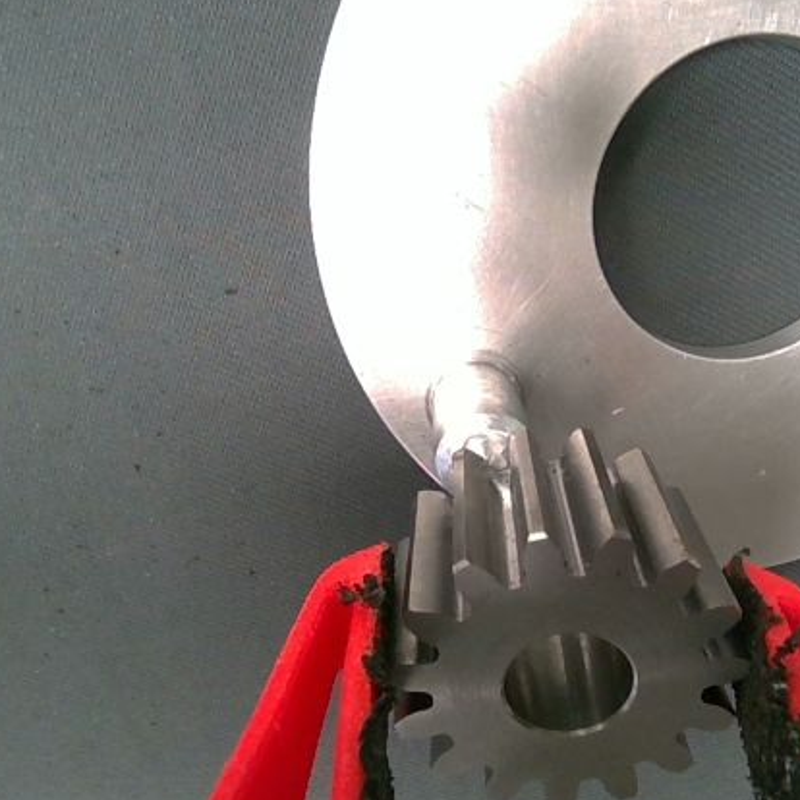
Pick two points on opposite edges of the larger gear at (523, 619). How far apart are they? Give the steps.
Physical size ≈ 3.6 cm
Opposite edges: (402, 619), (739, 619)
Size in pixels = 739 − 402 = 337 px
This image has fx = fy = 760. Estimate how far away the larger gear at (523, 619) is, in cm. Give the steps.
Depth = focal length × physical size ÷ size in pixels = 760 × 3.6 ÷ 337 = 8.1 cm
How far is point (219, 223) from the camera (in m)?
0.120
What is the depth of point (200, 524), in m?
0.138
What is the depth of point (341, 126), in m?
0.111
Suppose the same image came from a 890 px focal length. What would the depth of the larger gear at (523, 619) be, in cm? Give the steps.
Depth = focal length × physical size ÷ size in pixels = 890 × 3.6 ÷ 337 = 9.5 cm
